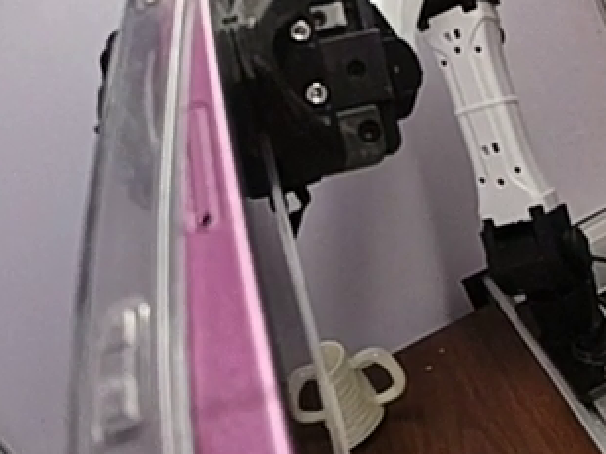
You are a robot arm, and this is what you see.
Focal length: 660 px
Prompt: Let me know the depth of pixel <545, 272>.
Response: 21.5 inches.

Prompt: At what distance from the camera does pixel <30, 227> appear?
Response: 31.3 inches.

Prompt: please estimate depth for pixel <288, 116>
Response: 8.1 inches.

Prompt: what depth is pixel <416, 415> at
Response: 25.4 inches.

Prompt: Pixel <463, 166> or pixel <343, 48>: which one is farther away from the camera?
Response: Pixel <463, 166>.

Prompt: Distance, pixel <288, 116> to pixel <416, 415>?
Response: 20.0 inches.

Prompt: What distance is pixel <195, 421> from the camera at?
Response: 1.8 inches.

